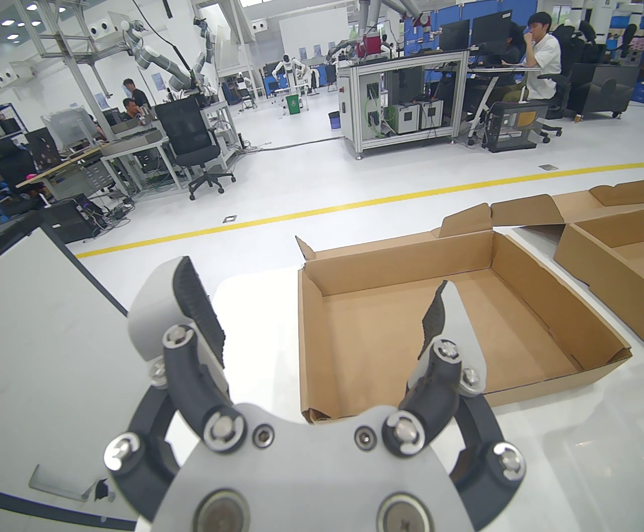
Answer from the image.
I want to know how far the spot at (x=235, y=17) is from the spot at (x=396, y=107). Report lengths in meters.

Approx. 4.934 m.

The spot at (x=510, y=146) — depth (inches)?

Approx. 97.4 in.

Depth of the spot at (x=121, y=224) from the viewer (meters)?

Approx. 2.788 m.

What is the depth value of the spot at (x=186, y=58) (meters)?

Approx. 3.483 m.

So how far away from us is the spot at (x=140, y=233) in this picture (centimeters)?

Approx. 248.7 cm.

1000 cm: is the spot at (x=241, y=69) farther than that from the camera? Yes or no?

No.

